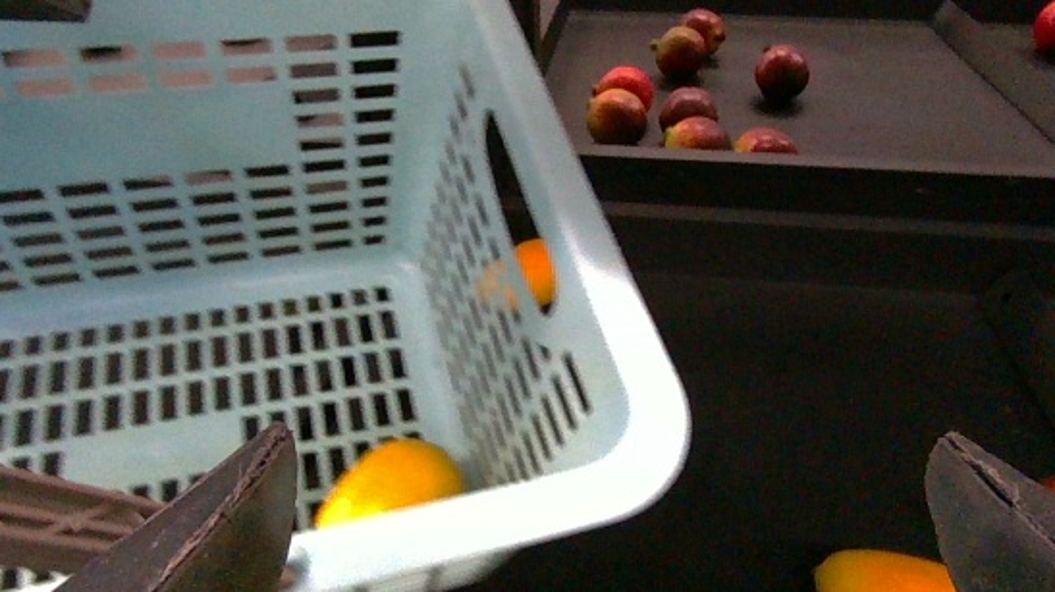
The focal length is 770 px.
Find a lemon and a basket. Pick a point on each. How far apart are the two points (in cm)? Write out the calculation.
Lemon: pixel (404, 473), depth: about 36.2 cm
Basket: pixel (220, 222), depth: about 42.9 cm
Difference across the image: about 16.9 cm
Depth difference = 42.9 - 36.2 = 6.7 cm
Total distance = sqrt(difference across the image^2 + depth difference^2) = sqrt(16.9^2 + 6.7^2) = 18.2 cm
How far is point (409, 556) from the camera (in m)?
0.195
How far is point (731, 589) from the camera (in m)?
0.497
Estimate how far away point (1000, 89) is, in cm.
104.8
